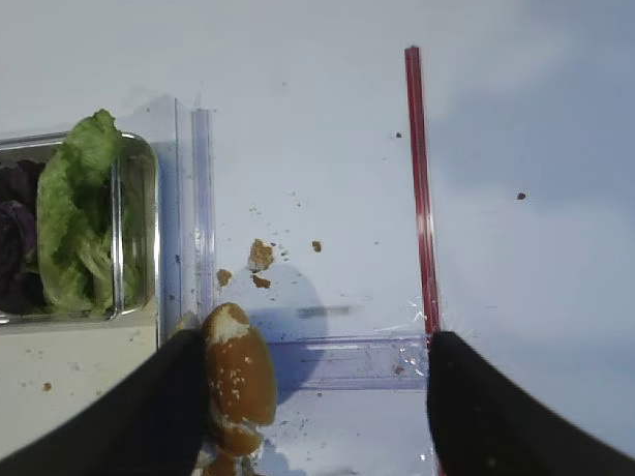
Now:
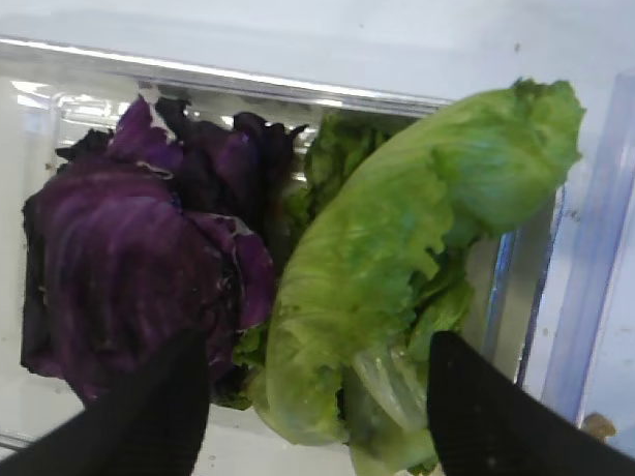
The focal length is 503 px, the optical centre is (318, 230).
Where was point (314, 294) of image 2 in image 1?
[38, 217]
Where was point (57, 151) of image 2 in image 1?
out of view
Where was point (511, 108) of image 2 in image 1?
[88, 122]
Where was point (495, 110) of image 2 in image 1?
[83, 124]
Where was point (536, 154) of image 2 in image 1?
[100, 137]
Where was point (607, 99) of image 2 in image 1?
[189, 122]
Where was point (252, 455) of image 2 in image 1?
[60, 342]
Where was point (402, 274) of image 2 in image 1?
[61, 193]
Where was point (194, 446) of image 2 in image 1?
on the gripper
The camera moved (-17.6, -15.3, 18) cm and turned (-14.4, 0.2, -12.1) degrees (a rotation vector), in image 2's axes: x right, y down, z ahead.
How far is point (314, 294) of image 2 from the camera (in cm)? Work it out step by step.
Same point in image 1: (38, 217)
Lens distortion: small
Without the rotation = (38, 217) rotated by (14.4, -0.2, 12.1) degrees = (44, 24)
Disparity in x = 44 - 314 = -270 px
Pixels from centre = 44 - 318 = -274 px
Depth = (focal length · move right - pixels from centre · move ahead) / disparity = (503 · (-17.6) - (-274) · 18) / (-270) = (-8852.8 - (-4932)) / (-270) = -3920.8 / (-270) = 14.5 cm
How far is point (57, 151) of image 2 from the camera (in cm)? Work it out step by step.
Same point in image 1: out of view, so can't triangulate
Depth by eye ≈ 21.1 cm
